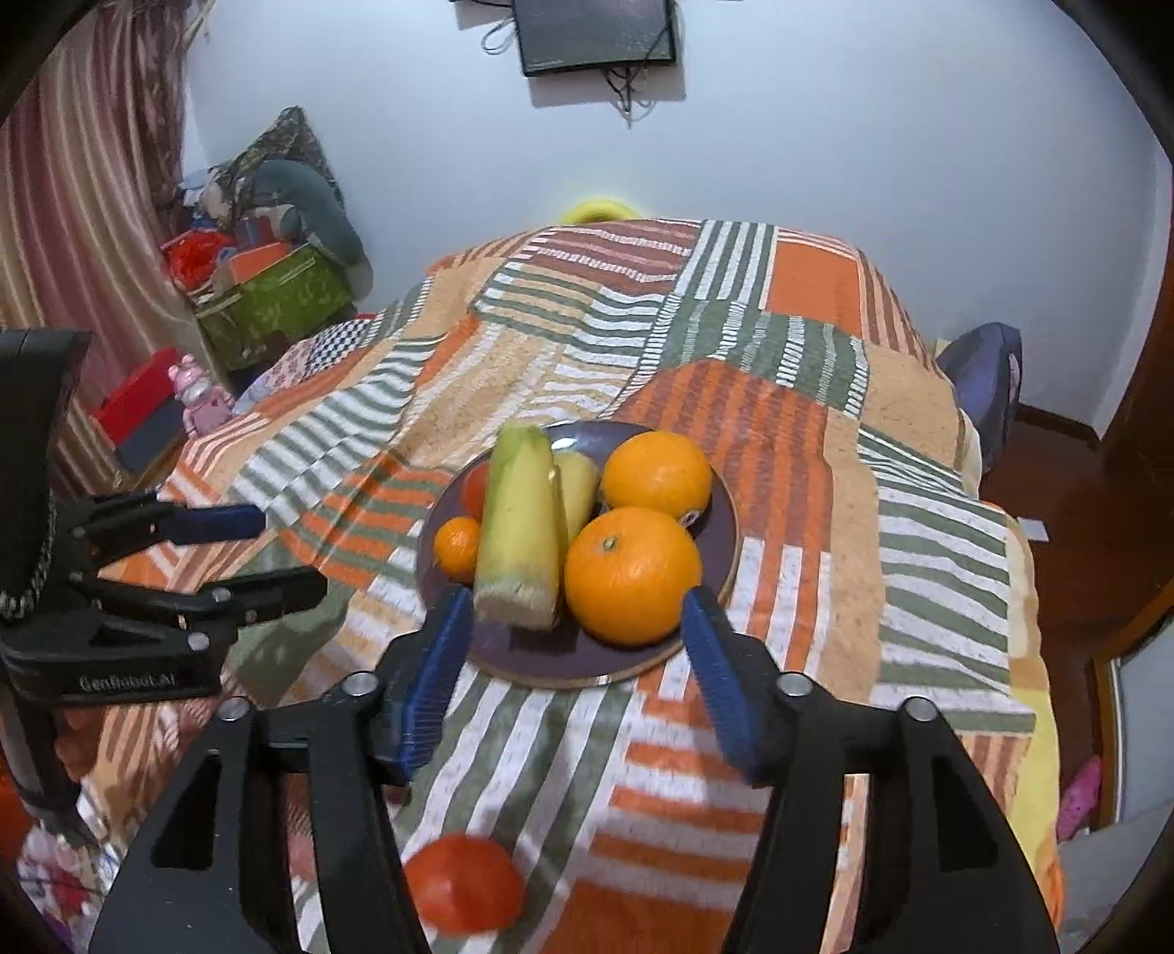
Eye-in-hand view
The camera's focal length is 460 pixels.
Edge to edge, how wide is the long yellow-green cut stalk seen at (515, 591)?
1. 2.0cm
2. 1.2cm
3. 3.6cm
3
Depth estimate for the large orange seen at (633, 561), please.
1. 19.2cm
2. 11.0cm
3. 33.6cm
1
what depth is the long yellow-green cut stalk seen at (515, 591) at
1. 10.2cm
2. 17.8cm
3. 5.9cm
2
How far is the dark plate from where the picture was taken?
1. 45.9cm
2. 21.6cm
2
